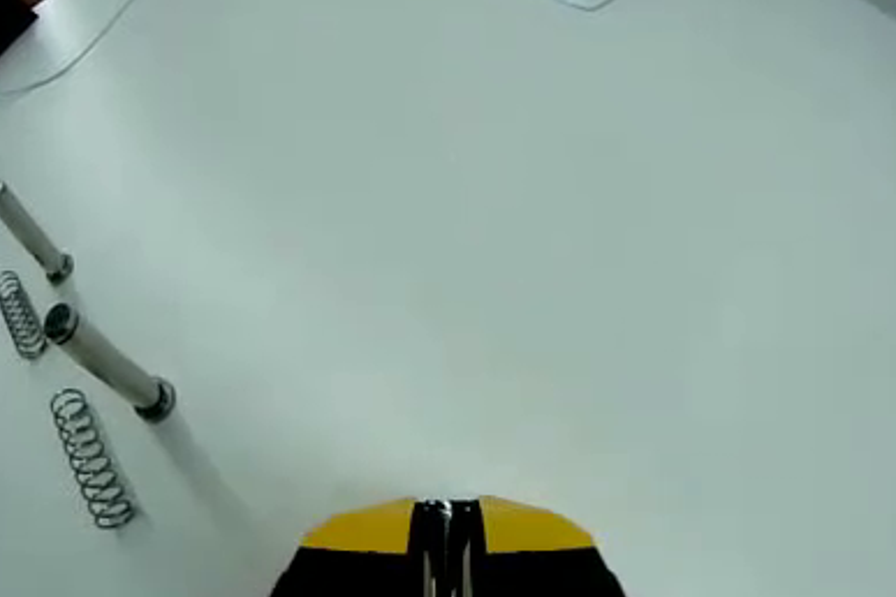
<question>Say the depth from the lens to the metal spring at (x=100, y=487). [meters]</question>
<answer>Roughly 0.121 metres</answer>
